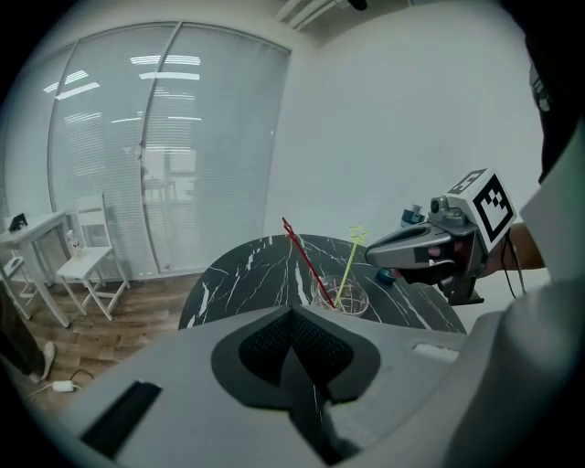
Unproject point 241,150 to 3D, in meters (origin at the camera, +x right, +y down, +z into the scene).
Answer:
(-0.436, -0.736, 1.055)

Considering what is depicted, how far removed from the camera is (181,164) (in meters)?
0.85

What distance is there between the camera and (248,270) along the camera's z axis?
36.7 centimetres

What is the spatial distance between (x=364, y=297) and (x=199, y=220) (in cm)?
131.8

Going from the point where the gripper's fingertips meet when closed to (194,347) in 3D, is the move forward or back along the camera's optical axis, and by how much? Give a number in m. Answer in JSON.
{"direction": "back", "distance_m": 0.069}

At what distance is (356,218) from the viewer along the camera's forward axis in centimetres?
80.2

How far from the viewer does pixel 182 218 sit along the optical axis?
100.8 cm

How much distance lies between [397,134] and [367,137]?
179 millimetres

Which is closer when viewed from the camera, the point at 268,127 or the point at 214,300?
the point at 214,300

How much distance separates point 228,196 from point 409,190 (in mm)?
1315

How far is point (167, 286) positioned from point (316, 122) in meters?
1.94

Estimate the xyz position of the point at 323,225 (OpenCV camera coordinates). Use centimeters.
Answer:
(22.8, -6.9, 99.3)

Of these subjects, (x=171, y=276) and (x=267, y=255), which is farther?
(x=171, y=276)

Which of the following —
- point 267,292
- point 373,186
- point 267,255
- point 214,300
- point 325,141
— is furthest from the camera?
point 325,141

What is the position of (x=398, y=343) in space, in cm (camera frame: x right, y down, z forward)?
(4.5, 4.6, 4.0)

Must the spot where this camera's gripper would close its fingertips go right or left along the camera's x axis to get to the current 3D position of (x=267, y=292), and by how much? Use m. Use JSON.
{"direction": "left", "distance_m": 0.065}

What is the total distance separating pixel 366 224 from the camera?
761mm

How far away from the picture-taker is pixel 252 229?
55.32 inches

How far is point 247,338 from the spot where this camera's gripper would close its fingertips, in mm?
61

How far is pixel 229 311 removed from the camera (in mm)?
238

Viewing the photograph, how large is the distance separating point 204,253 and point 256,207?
2.272 ft

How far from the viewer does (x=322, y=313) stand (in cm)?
9.2

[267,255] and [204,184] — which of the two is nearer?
[267,255]

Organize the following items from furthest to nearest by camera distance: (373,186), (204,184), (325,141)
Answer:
(204,184), (325,141), (373,186)

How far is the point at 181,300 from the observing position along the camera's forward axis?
92.8 cm

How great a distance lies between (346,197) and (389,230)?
336 mm

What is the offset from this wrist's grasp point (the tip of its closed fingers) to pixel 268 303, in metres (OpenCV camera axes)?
(-0.059, 0.094, 0.167)
